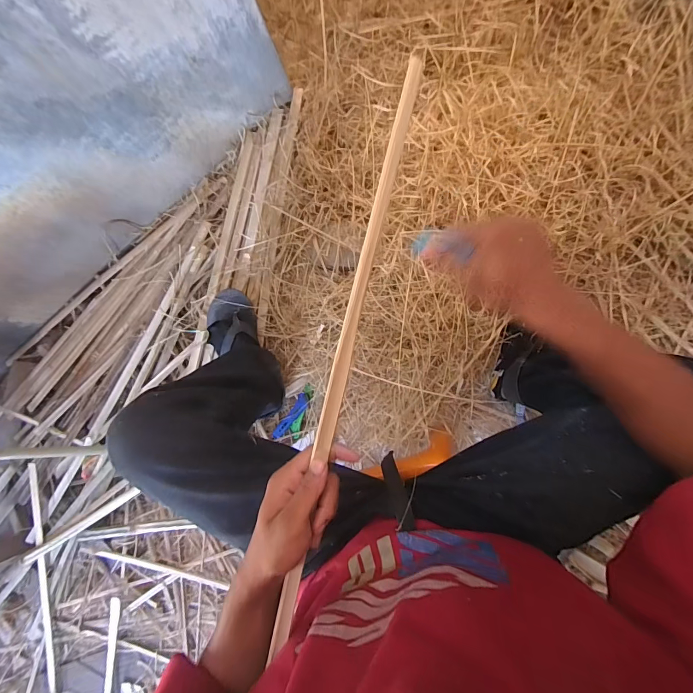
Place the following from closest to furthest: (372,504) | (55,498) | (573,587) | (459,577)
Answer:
(573,587) → (459,577) → (372,504) → (55,498)

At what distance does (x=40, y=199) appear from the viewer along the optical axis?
2.312 ft

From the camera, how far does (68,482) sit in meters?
0.913

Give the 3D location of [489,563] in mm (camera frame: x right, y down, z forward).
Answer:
(138, 210, 354)

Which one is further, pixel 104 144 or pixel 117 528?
pixel 117 528

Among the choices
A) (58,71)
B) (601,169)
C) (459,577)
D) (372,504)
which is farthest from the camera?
(601,169)

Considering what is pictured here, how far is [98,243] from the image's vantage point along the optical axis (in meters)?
0.882

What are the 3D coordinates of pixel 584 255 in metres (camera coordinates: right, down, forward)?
(0.483, -0.184, 0.744)

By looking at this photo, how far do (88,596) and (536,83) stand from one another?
4.912 ft

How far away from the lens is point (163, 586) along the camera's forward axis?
90.9 centimetres

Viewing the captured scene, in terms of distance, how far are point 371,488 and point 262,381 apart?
1.100 ft

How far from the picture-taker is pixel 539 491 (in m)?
0.448

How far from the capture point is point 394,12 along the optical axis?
0.820 meters

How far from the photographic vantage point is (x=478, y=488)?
0.507 meters

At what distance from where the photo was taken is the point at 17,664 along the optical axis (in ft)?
3.137

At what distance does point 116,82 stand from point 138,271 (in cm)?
42.4

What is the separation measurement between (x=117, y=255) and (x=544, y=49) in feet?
3.531

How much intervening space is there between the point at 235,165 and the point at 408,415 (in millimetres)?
728

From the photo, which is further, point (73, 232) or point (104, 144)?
point (73, 232)

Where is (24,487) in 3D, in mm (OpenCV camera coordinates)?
(-797, 349, 907)

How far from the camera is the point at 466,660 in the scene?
233mm

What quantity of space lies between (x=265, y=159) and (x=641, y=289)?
88.6cm

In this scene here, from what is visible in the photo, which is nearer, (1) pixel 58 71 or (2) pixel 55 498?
(1) pixel 58 71
